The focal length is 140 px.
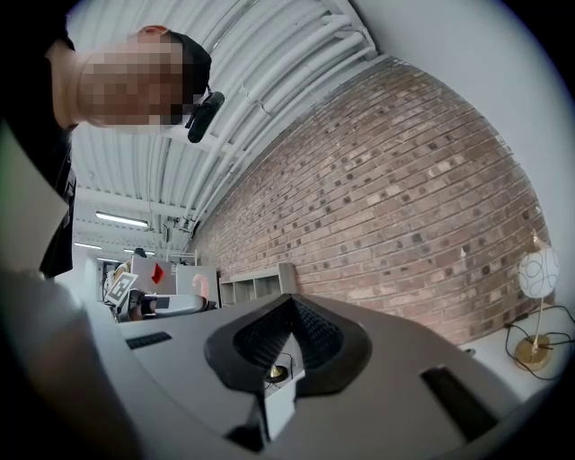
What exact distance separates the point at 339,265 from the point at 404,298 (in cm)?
34.4

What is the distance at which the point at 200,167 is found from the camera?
1818 mm

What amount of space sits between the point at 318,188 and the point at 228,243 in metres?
1.29

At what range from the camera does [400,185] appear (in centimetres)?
50.9

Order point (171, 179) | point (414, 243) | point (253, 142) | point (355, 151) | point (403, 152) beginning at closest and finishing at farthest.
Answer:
point (414, 243), point (403, 152), point (355, 151), point (253, 142), point (171, 179)

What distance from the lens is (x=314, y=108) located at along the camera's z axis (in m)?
0.96

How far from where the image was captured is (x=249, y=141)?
1.30m

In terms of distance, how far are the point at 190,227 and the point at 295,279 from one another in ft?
9.46

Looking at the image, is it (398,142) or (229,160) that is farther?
(229,160)

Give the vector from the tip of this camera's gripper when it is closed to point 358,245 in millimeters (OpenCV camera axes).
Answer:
(337, 29, 511)

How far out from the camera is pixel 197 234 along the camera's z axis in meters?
3.08

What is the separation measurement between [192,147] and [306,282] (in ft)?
7.02

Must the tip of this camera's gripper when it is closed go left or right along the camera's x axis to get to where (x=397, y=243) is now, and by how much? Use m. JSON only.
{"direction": "right", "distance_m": 0.472}

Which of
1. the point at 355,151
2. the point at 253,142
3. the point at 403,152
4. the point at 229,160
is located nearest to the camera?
the point at 403,152

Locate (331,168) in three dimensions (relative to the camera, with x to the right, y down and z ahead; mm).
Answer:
(253, -370, 777)

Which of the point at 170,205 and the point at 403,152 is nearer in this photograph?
the point at 403,152

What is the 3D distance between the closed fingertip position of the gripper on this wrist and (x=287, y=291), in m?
0.69

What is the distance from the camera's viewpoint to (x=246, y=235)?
132.5 centimetres

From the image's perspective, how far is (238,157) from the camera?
1429 millimetres

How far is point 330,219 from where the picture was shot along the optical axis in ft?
2.43

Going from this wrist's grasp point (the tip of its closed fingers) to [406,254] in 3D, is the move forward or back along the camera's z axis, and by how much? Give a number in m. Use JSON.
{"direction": "forward", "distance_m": 0.357}

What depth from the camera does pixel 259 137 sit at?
119.2 centimetres

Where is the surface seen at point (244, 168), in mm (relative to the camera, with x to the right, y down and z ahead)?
(-576, -776, 1622)

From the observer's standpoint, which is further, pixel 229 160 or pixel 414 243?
pixel 229 160

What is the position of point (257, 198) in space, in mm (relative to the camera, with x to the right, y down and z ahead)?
(-314, -299, 1290)

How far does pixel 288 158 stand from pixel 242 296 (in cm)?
122.1

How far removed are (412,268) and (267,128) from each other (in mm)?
1504
